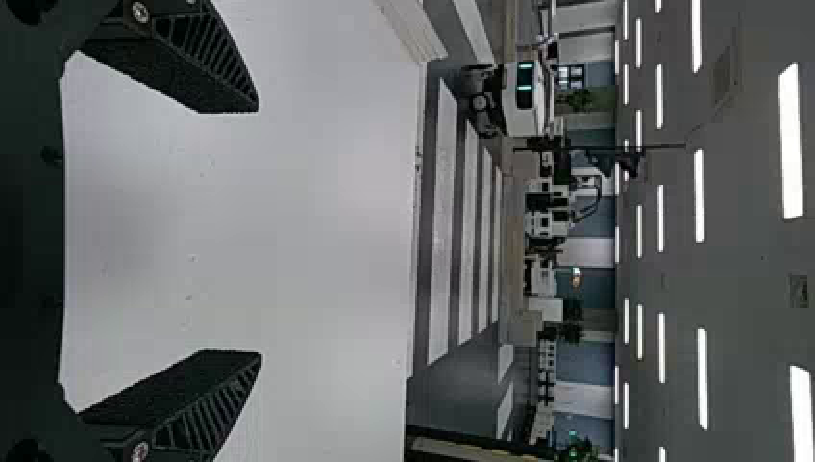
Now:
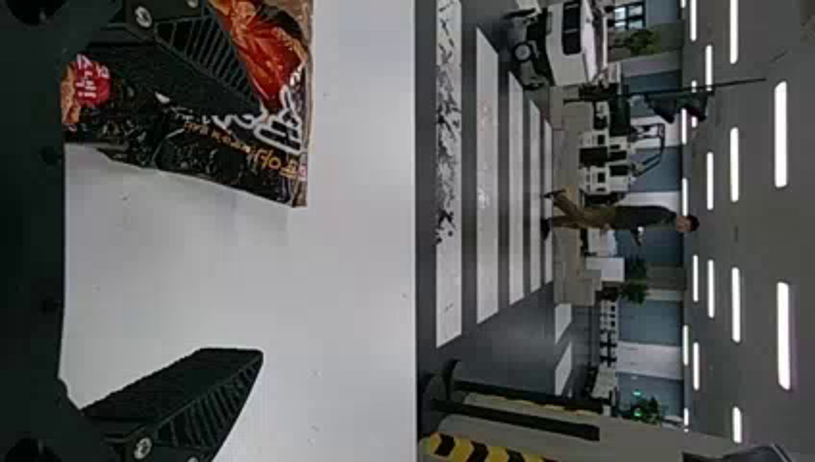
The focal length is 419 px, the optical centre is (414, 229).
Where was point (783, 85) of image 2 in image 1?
[700, 152]
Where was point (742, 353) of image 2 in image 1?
[667, 393]
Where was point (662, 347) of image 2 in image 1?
[595, 387]
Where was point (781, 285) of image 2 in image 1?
[701, 331]
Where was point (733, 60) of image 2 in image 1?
[659, 126]
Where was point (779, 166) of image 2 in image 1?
[698, 223]
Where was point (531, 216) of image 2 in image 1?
[481, 258]
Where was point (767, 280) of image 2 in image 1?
[689, 326]
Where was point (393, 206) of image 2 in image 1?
[395, 277]
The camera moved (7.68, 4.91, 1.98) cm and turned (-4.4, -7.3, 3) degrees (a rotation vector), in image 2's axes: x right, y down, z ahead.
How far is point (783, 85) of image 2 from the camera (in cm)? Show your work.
Match in image 1: (700, 152)
Lens distortion: small
Corrected for the turn = (700, 152) rotated by (4.4, 7.3, -3) degrees = (787, 90)
Parallax in y = 90 − 85 = 5 px, too small to triangulate
Depth by eye ≈ 490.7 cm
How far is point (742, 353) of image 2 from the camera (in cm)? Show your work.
Match in image 1: (667, 393)
Lens distortion: small
Corrected for the turn = (667, 393) rotated by (4.4, 7.3, -3) degrees = (746, 354)
Parallax in x = 746 − 742 = 4 px, too small to triangulate
Depth by eye ≈ 655.9 cm
